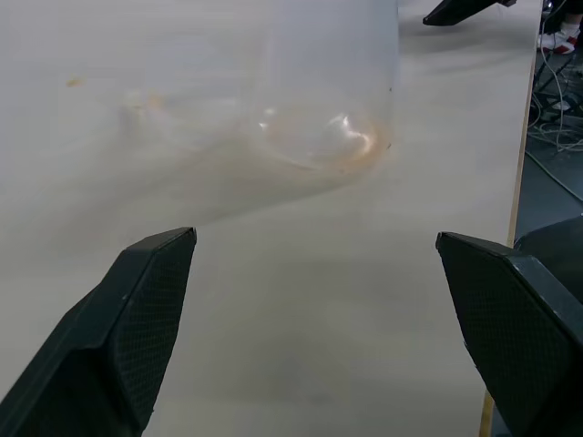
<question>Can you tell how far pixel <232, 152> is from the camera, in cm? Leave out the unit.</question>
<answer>19.4</answer>
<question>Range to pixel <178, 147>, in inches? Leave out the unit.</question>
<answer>7.7</answer>
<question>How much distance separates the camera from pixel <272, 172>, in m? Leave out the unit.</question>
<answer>0.183</answer>
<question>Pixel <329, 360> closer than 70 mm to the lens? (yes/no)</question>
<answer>no</answer>
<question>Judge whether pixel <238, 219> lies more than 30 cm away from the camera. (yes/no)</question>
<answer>no</answer>
